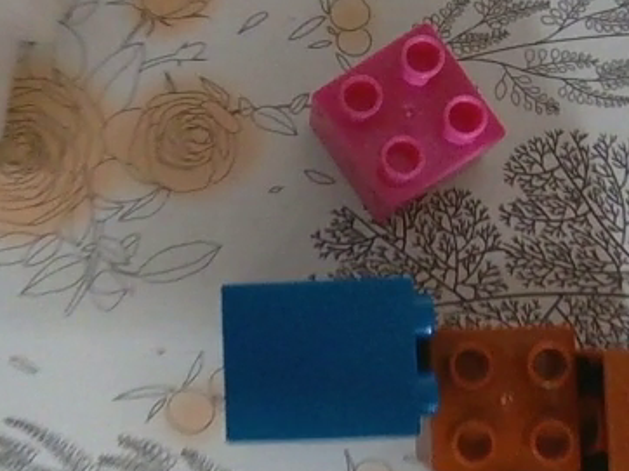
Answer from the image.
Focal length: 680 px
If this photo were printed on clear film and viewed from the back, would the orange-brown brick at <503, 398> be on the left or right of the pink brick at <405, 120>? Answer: Left
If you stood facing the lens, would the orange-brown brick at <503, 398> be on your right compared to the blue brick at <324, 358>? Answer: No
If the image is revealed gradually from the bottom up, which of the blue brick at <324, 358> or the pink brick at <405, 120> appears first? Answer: The blue brick
